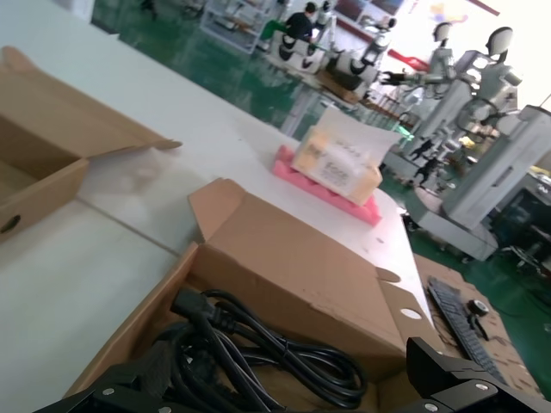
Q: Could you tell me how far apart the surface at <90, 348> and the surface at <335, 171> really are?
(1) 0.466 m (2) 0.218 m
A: 1
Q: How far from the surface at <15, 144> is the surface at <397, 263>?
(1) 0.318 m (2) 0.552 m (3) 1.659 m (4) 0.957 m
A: 2
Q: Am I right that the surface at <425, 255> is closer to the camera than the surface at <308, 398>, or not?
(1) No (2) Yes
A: 1
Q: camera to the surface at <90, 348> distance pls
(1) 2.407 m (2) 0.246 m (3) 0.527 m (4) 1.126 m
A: 2
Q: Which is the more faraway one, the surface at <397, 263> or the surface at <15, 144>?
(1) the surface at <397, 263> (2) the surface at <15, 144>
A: 1
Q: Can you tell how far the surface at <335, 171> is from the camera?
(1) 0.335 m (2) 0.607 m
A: 2
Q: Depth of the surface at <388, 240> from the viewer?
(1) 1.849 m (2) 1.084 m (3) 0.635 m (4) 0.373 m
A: 3
